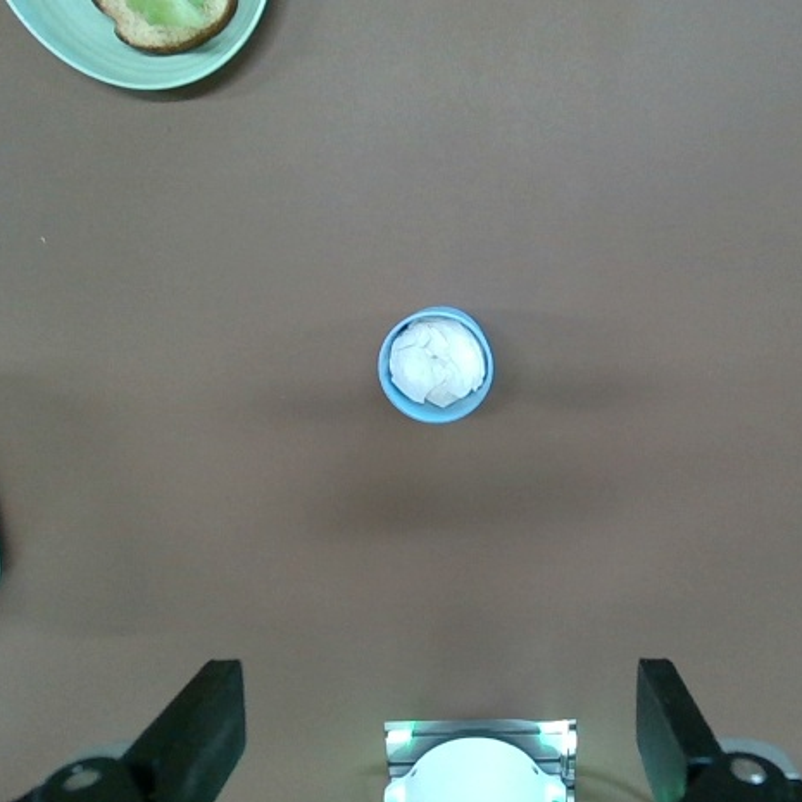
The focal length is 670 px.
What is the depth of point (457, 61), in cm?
49.5
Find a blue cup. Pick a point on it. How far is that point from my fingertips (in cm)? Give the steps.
Where the fingertips would meet: at (442, 674), depth ≈ 16.4 cm
Blue cup: at (423, 413), depth ≈ 48.1 cm
Forward = object depth - fingertip depth = 48.1 - 16.4 = 31.7 cm
Right of the fingertips ≈ -3.4 cm
Down from the fingertips ≈ -6.8 cm
Straight-line distance = √(forward² + right² + down²) = √(31.7² + (-3.4)² + (-6.8)²) = 32.6 cm
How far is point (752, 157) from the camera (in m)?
0.515
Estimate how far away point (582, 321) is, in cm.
55.4
